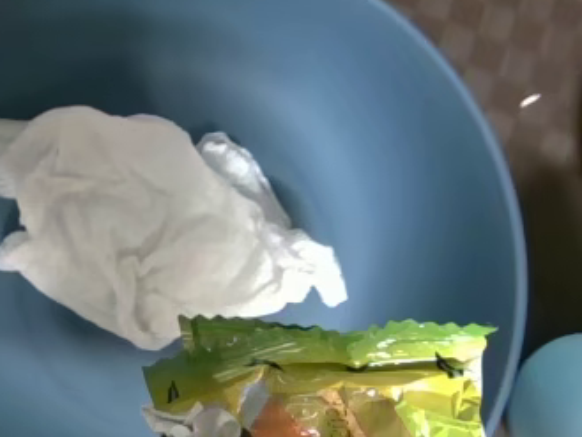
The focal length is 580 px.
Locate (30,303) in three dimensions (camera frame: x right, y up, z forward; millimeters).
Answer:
(-92, -30, 191)

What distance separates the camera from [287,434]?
8.8 centimetres

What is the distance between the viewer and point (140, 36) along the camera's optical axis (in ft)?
0.606

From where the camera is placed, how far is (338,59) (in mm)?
188

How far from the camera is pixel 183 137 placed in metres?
0.177

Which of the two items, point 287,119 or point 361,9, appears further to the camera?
point 287,119

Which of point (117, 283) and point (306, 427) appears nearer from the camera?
point (306, 427)

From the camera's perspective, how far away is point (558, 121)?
23.8 centimetres

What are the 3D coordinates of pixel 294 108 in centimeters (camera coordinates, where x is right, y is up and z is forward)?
(0.0, 3.8, 20.5)

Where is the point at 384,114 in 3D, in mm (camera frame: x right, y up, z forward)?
(29, 33, 194)

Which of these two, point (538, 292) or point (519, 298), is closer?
point (519, 298)

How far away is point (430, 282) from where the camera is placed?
20.2cm

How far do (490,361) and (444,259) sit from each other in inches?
1.39

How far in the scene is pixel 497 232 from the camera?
183 mm

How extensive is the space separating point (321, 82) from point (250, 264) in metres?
0.065

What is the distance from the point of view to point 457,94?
0.178 m

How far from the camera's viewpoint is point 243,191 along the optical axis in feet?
0.633

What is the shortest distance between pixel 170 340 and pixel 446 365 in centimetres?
11.2

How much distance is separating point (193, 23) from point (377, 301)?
0.114 m

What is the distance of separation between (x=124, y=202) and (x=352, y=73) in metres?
0.083

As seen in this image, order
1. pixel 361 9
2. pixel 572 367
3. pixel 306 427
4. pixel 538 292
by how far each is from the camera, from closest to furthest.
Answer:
pixel 306 427, pixel 361 9, pixel 572 367, pixel 538 292

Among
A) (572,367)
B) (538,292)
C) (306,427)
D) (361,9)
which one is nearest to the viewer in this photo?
(306,427)

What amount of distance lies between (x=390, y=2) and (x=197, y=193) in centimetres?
10.8
